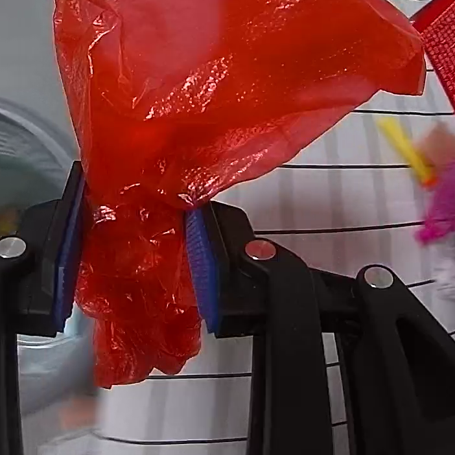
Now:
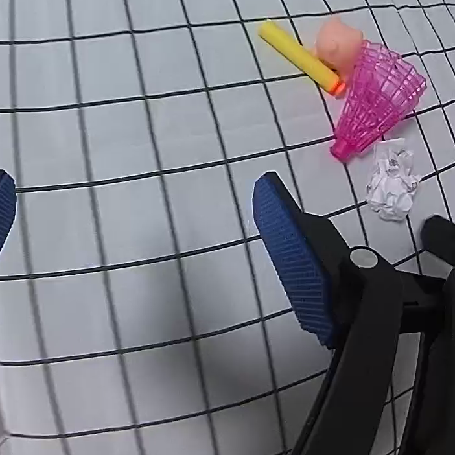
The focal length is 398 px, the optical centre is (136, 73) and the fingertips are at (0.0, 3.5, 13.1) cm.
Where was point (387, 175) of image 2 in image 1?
[454, 260]
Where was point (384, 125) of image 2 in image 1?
out of view
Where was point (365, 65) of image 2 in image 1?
out of view
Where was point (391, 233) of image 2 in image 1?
[447, 308]
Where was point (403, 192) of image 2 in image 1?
out of view
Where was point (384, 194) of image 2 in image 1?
[449, 276]
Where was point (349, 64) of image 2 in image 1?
[442, 162]
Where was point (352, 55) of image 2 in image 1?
[446, 154]
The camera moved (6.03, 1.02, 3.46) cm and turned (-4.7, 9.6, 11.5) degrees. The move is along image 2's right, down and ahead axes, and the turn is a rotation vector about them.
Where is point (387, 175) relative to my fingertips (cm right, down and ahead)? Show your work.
Same point in image 1: (454, 260)
Lens distortion: too large to triangulate
Depth by eye ≈ 20.2 cm
Right of the camera ≈ 15.3 cm
Down from the camera ≈ 6.2 cm
Offset = (right, down, depth) - fingertips = (15.3, 6.2, 20.2) - (0.0, 3.5, 13.1) = (15.3, 2.7, 7.1) cm
Between the fingers? no
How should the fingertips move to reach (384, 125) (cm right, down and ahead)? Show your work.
Same point in image 1: out of view, so can't triangulate
Depth by eye ≈ 21.3 cm
Right of the camera ≈ 15.6 cm
Down from the camera ≈ 3.3 cm
Offset = (right, down, depth) - fingertips = (15.6, 3.3, 21.3) - (0.0, 3.5, 13.1) = (15.6, -0.2, 8.2) cm
Between the fingers? no
